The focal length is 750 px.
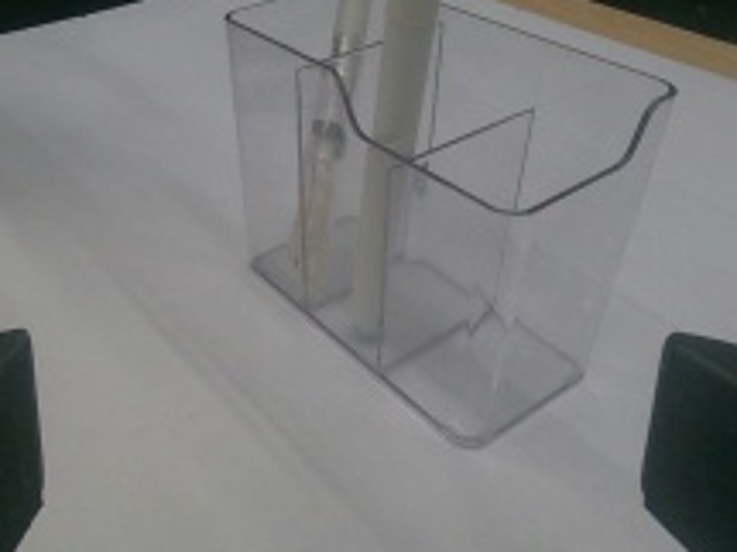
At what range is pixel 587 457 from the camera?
238mm

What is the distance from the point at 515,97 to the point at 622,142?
0.124 ft

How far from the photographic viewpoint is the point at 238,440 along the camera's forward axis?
0.766ft

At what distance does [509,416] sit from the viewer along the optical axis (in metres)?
0.238

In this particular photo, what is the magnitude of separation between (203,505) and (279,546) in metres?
0.026

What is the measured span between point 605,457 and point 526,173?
0.300ft

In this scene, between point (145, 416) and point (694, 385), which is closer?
point (694, 385)

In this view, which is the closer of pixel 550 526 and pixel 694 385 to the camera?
pixel 694 385

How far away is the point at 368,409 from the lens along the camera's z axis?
24.7 centimetres

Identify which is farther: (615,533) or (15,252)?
(15,252)

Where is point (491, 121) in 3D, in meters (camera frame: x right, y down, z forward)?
(0.038, -0.049, 0.251)

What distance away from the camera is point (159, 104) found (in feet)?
1.387

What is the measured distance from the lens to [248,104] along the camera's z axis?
9.94 inches

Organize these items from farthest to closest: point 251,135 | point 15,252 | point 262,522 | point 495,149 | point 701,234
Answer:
1. point 701,234
2. point 15,252
3. point 251,135
4. point 495,149
5. point 262,522

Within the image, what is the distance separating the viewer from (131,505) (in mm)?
211

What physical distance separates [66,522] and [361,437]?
9.4 cm

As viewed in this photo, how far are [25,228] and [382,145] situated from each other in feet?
0.638

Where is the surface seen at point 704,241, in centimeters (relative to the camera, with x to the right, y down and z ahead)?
(13.7, -1.4, 33.3)

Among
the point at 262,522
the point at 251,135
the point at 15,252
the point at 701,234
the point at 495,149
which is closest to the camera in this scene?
the point at 262,522

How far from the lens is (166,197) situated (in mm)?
346

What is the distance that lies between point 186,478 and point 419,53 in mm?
138

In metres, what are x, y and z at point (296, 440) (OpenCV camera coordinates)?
(-0.023, 0.053, 0.235)

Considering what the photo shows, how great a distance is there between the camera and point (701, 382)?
0.083m
